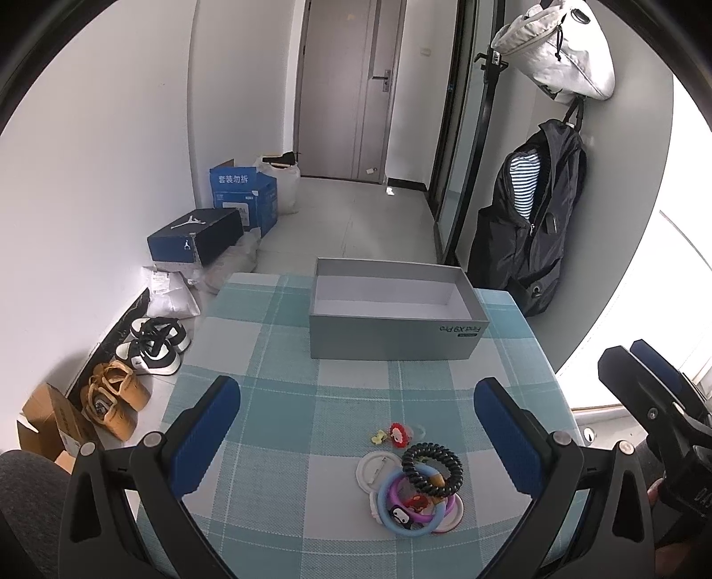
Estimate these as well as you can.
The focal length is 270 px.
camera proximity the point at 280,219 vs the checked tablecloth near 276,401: the checked tablecloth near 276,401
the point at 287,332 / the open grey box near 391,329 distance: 12.0 cm
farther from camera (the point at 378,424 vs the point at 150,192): the point at 150,192
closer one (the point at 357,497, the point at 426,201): the point at 357,497
